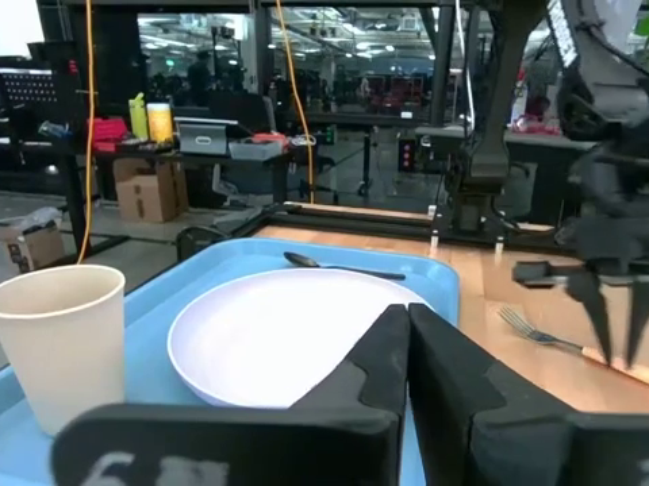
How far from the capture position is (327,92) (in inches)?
145.79

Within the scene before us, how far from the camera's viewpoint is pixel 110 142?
2535mm

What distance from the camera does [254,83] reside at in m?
3.626

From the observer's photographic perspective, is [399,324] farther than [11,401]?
No

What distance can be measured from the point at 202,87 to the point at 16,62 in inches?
62.40

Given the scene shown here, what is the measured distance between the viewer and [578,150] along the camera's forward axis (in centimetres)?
108.9

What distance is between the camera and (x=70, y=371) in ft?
1.017

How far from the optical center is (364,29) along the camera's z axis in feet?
11.633

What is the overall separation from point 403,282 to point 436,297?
0.197 feet

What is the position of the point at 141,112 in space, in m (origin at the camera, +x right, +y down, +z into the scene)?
(-1.033, -0.740, 2.580)

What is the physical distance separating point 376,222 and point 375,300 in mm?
342

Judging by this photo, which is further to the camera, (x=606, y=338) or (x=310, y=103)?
(x=310, y=103)

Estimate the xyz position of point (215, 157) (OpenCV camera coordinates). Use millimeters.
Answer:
(-523, -417, 2184)

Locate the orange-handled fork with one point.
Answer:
(603, 354)

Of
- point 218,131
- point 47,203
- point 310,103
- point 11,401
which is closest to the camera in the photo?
point 11,401

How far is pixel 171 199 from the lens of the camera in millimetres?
3731

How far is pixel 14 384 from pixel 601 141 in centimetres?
55.8

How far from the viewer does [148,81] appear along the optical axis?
12.963ft
